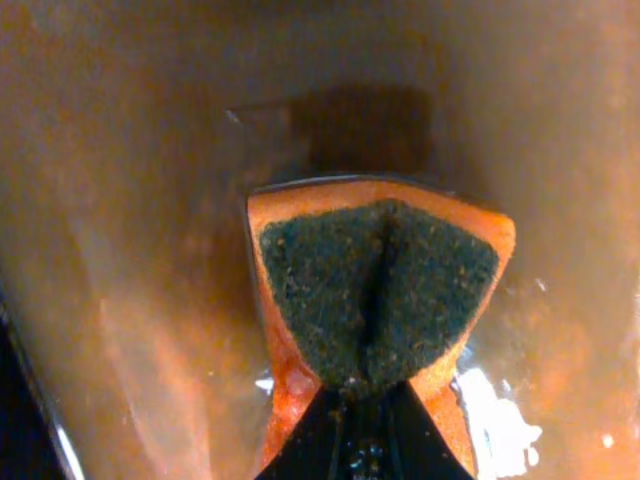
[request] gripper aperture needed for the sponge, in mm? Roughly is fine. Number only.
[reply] 41
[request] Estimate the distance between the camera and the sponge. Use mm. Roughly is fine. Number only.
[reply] 80
